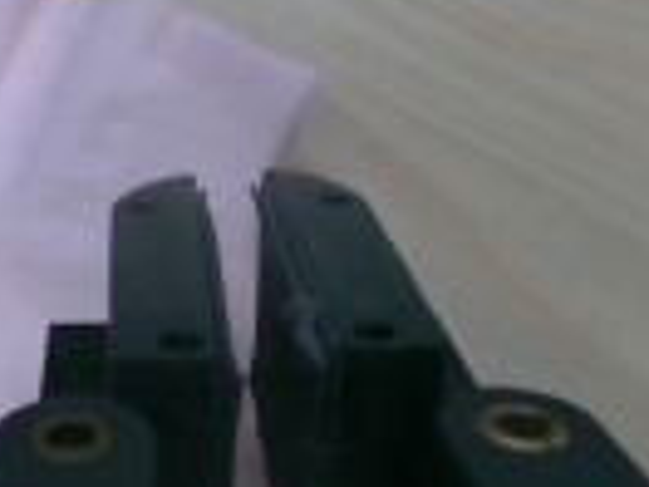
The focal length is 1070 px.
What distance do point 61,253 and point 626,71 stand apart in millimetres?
93

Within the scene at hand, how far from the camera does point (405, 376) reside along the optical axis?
0.253 feet

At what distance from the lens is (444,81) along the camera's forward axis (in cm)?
17.0

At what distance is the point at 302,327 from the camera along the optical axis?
8.2 centimetres

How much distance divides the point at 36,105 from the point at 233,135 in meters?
0.031

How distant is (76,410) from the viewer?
0.070 meters

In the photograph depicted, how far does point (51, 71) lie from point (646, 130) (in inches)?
3.53

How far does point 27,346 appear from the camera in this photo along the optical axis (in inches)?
4.77

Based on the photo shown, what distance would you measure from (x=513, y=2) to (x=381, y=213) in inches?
2.00

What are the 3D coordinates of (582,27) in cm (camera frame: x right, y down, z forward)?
(4.0, -3.5, 18.0)

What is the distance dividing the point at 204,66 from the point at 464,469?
106mm

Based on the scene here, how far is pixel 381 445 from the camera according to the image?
0.254ft

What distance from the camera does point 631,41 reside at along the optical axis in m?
0.179

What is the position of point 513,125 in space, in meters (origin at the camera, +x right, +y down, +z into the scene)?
(0.027, -0.018, 0.166)

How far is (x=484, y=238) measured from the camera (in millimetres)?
153

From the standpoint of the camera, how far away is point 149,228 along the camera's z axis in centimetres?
9.1

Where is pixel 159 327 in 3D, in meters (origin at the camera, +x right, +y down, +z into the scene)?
(-0.012, 0.006, 0.077)
